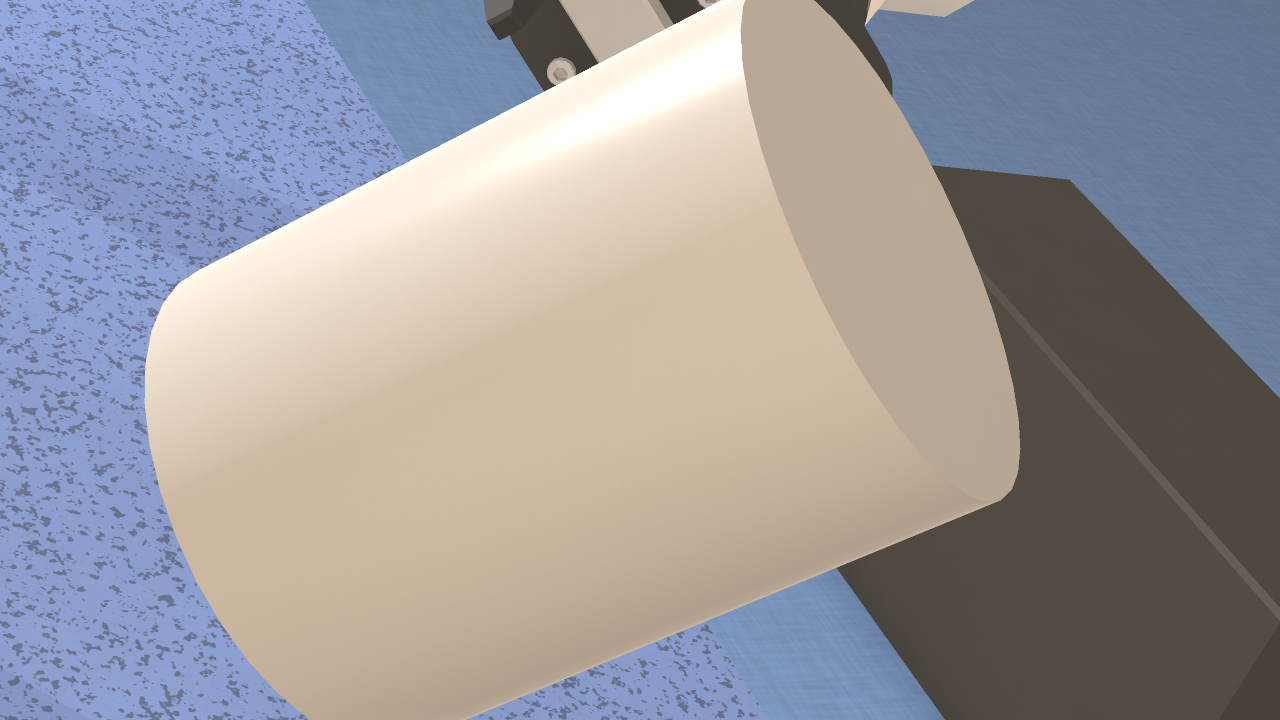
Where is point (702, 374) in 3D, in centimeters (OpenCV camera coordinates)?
(0.8, 0.2, 31.2)

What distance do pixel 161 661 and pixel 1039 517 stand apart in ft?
4.637

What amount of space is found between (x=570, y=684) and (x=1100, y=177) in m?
2.474

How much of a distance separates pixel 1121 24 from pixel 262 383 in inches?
122.51

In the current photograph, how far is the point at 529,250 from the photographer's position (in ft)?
1.055

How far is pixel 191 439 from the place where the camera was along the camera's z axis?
0.341 metres

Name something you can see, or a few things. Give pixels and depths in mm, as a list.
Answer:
- mug (582,377): 317 mm

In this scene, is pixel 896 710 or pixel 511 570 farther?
pixel 896 710

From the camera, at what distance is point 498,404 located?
32.2 centimetres

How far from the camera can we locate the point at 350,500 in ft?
1.087

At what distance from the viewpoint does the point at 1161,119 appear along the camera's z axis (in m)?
3.101

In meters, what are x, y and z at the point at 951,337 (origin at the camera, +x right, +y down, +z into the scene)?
(0.043, -0.003, 0.348)

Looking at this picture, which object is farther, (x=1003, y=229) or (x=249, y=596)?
(x=1003, y=229)

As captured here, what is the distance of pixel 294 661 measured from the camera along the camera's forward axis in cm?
34.4

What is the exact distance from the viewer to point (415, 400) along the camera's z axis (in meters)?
0.326

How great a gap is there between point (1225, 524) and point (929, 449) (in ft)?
4.627

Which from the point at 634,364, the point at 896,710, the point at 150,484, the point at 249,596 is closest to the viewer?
the point at 634,364

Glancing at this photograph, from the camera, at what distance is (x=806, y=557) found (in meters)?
0.333
